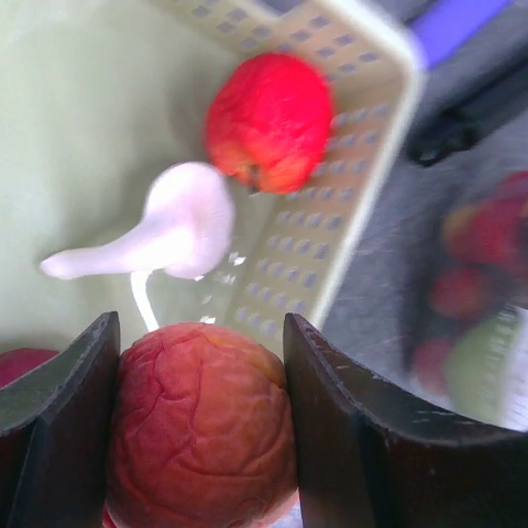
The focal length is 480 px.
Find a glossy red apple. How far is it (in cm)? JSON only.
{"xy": [268, 119], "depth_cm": 21.8}
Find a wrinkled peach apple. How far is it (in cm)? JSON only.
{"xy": [200, 440], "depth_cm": 10.0}
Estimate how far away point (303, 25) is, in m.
0.22
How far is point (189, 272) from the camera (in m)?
0.26
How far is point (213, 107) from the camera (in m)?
0.23
